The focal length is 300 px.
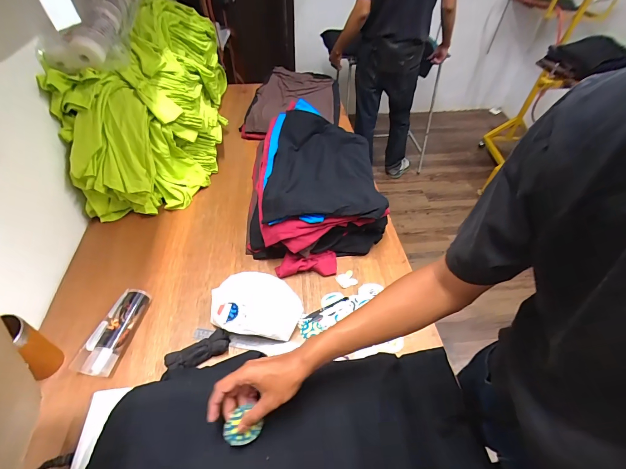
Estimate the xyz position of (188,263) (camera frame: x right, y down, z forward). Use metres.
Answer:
(-0.332, 0.078, 0.814)

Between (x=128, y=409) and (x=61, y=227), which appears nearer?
(x=128, y=409)

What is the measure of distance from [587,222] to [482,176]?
2514 millimetres

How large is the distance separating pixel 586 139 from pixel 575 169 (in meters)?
0.024

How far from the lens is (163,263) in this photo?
0.799 m

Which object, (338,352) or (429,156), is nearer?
(338,352)

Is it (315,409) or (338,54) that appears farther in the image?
(338,54)

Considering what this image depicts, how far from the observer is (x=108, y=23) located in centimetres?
83.5

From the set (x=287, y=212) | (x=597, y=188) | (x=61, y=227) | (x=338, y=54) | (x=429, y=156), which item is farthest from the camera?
(x=429, y=156)

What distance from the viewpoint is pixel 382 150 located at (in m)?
2.512

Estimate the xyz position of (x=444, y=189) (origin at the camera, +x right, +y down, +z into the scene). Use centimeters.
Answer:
(100.2, -34.7, 232.4)

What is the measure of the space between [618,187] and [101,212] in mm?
1050

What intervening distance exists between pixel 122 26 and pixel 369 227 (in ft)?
2.972

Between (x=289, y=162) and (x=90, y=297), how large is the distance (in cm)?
64.0

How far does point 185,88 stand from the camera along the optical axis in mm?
875

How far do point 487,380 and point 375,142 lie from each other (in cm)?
212.5

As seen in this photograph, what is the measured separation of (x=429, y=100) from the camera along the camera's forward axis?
8.100 ft

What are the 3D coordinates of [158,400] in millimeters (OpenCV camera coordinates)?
(-259, 279, 509)

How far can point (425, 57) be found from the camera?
185.1 cm

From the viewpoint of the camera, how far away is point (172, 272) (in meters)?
0.778

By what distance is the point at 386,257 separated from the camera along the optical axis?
85.1cm

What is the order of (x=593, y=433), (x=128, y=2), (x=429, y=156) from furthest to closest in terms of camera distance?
(x=429, y=156) → (x=128, y=2) → (x=593, y=433)

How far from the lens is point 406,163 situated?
2.549 meters
